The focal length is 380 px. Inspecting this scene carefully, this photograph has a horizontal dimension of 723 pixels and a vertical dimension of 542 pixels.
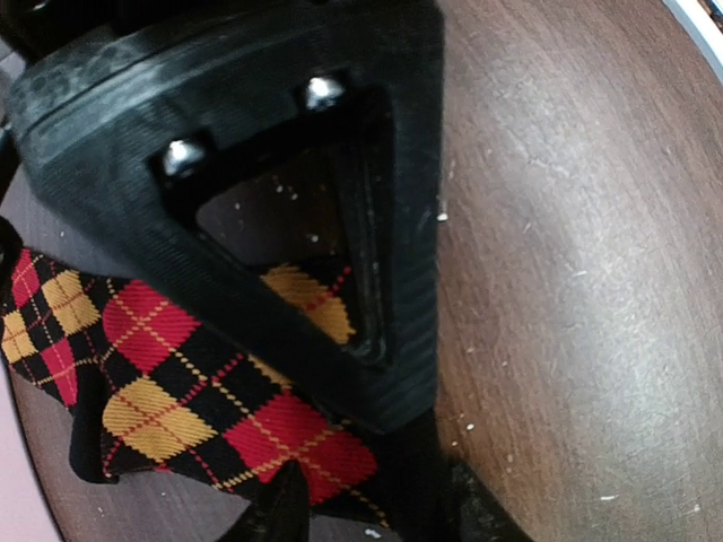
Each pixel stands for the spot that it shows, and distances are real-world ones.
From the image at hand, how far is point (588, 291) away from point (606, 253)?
0.01m

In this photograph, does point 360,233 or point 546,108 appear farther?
point 546,108

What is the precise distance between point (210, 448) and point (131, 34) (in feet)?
0.39

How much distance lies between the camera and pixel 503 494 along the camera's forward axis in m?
0.09

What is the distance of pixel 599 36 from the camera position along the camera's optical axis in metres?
0.09

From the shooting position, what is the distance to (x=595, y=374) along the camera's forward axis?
0.280 feet

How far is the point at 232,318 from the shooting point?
0.05 meters

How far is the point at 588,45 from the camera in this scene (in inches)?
3.38

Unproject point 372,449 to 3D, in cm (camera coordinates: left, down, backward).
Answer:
(0.0, 4.5, -9.5)

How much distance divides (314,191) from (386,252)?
54 mm

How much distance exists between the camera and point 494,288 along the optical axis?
0.09m

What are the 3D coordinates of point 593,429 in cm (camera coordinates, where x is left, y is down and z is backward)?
(-5.9, 3.9, -8.5)

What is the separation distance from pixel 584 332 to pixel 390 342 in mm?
54

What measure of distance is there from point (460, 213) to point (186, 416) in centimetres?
10.9

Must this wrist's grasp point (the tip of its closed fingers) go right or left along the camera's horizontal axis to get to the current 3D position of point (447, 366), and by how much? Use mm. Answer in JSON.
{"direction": "right", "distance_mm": 19}

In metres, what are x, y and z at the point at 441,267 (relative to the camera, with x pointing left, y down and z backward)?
(-0.018, -0.004, -0.098)

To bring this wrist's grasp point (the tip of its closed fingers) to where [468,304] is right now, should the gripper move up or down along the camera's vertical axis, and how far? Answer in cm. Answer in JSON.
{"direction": "up", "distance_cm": 4.7}

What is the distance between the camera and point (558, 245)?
8.9cm

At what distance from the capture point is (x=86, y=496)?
149 mm

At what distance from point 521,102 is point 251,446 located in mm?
128

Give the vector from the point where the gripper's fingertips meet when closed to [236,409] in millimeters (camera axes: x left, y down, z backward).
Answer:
(43, -14, -15)

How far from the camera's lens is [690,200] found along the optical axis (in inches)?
3.05

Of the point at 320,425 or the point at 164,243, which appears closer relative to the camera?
the point at 164,243

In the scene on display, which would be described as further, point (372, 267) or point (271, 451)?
point (271, 451)

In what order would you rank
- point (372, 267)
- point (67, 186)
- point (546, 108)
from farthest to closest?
1. point (546, 108)
2. point (372, 267)
3. point (67, 186)

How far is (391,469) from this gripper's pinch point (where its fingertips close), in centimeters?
0.6

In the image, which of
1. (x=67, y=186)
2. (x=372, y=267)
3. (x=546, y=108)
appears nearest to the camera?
(x=67, y=186)
